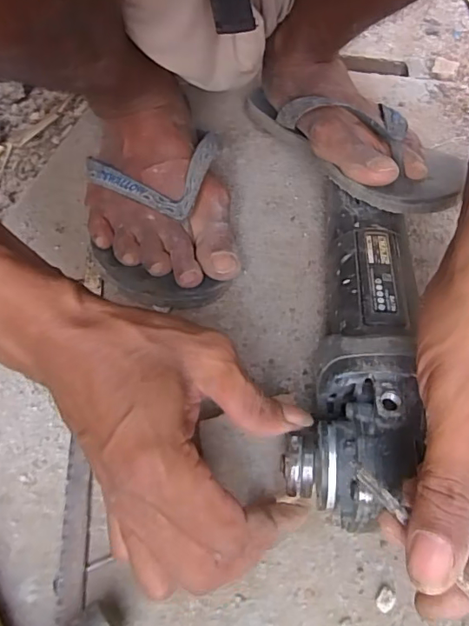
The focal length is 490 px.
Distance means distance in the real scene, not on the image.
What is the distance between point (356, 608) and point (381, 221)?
220mm

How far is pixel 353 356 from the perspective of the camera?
0.844 ft

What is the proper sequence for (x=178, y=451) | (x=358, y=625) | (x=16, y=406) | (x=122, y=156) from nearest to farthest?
(x=178, y=451) < (x=358, y=625) < (x=16, y=406) < (x=122, y=156)

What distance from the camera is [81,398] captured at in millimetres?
232

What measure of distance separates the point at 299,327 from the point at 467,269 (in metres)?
0.172

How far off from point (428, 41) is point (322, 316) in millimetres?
420

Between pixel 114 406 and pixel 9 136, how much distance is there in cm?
41.7

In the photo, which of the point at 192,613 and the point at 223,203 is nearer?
the point at 192,613

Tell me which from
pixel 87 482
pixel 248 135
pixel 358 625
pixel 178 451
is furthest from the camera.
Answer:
pixel 248 135

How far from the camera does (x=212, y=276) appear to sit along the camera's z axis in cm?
35.2

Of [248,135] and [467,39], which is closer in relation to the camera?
[248,135]

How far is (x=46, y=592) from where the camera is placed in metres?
0.287

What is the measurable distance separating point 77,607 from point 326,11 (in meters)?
0.365

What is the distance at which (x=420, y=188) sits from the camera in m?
0.322

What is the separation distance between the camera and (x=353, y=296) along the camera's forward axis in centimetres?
29.5

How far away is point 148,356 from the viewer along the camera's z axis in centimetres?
22.9

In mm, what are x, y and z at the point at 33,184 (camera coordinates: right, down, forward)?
(-184, -123, 475)

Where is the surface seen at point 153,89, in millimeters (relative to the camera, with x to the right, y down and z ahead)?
(-61, -172, 366)

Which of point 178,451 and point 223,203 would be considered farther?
point 223,203

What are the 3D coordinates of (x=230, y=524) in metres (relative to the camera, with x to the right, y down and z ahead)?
(0.001, 0.084, 0.221)

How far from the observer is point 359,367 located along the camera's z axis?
25.4 cm

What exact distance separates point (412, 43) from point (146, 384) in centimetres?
53.8

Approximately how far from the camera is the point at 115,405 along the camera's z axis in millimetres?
222
